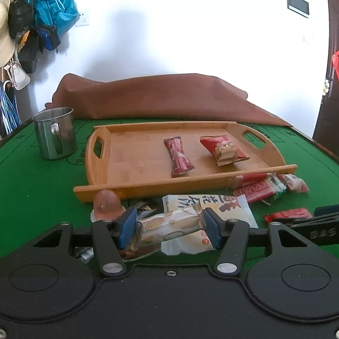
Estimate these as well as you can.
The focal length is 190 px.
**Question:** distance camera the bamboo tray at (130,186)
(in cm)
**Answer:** 24.7 centimetres

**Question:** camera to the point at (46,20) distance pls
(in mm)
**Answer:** 585 millimetres

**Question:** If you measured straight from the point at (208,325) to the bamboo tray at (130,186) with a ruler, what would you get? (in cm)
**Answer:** 21.9 centimetres

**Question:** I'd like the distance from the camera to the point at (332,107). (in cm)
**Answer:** 128.0 centimetres

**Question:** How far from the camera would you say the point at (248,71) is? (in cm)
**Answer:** 98.6 centimetres

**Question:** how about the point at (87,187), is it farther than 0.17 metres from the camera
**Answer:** yes

